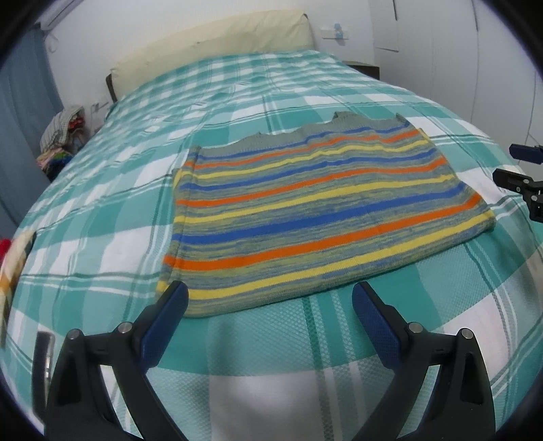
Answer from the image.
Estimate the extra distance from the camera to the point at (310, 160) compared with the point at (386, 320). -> approx. 17.4 cm
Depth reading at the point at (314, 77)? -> approx. 68.4 cm
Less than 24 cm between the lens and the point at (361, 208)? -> yes
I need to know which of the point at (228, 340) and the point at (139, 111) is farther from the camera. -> the point at (139, 111)
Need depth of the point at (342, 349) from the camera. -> approx. 11.5 cm
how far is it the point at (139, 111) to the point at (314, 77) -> approx. 105.6 cm
